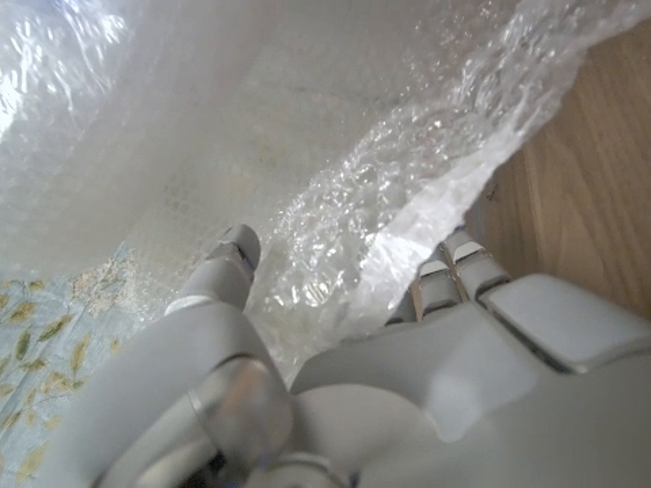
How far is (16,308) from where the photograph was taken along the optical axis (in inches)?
19.27

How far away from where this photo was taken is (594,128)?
5.83 inches

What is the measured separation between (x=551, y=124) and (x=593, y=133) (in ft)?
0.146

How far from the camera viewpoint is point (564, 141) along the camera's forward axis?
0.557ft

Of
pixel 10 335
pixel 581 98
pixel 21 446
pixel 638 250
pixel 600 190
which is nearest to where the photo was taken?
pixel 638 250

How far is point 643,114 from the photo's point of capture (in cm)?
12.1

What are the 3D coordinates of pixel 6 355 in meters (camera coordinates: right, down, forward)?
(-0.438, 0.143, 0.450)

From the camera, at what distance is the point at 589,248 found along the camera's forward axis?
13.5 centimetres

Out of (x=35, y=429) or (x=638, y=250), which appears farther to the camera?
(x=35, y=429)

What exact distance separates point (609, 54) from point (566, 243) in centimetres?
9.2

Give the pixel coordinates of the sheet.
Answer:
(369, 163)

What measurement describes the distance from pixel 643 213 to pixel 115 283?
602 millimetres

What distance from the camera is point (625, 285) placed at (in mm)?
113

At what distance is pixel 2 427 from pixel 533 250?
60.8 centimetres

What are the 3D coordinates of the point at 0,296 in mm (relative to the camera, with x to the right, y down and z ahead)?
(-493, 74, 501)

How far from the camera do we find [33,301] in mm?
495

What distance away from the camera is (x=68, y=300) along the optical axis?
49.3cm

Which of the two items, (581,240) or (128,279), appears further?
(128,279)
